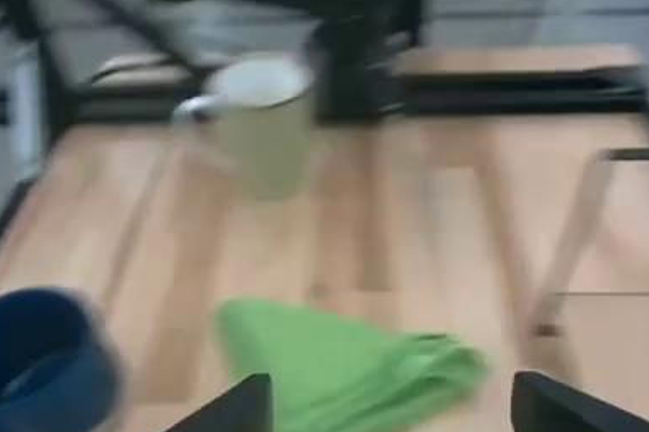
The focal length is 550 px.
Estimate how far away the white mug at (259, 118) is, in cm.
53.8
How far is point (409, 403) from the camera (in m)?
0.412
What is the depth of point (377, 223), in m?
0.570
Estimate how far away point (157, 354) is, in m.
0.469
